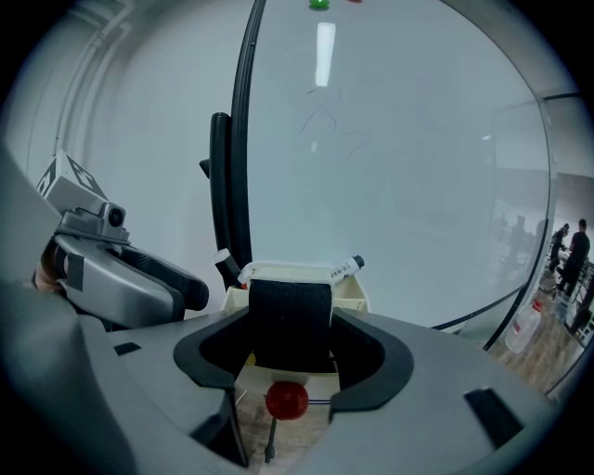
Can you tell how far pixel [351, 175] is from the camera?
12.9cm
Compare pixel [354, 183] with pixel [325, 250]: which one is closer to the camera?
pixel [354, 183]
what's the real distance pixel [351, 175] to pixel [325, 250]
8.5cm
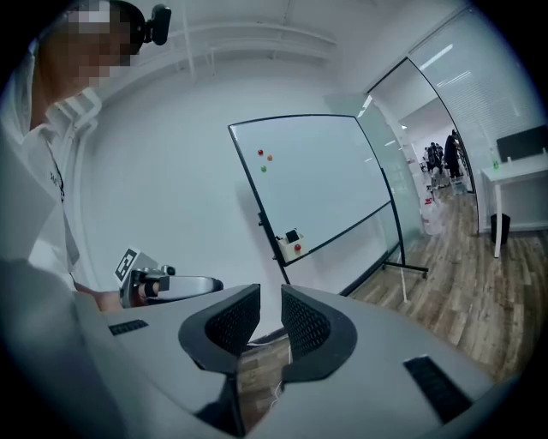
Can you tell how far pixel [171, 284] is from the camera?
12.3cm
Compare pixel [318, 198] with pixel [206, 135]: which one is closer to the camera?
pixel [318, 198]
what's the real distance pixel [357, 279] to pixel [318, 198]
118.0cm
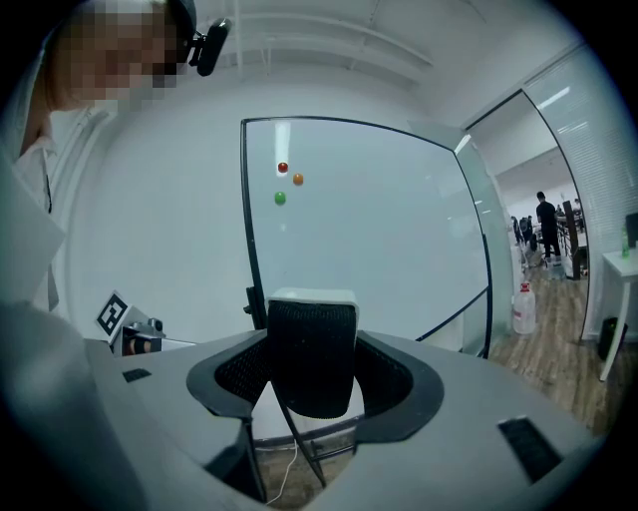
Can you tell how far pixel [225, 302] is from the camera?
34.7cm
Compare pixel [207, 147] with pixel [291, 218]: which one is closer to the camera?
pixel [291, 218]
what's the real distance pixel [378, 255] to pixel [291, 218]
28.1cm
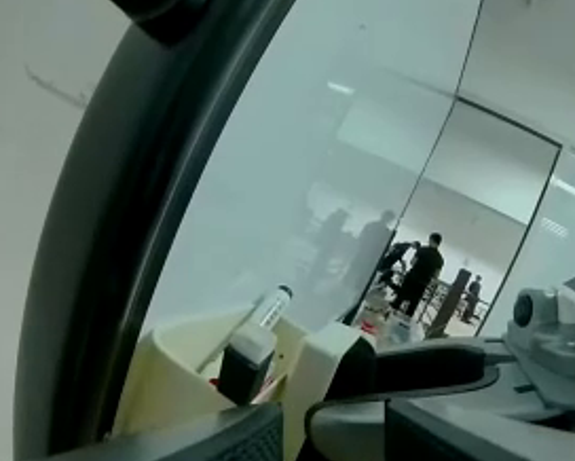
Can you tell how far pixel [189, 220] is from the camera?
12.6cm
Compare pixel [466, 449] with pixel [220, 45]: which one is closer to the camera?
pixel [466, 449]
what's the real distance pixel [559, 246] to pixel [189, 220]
252.0cm
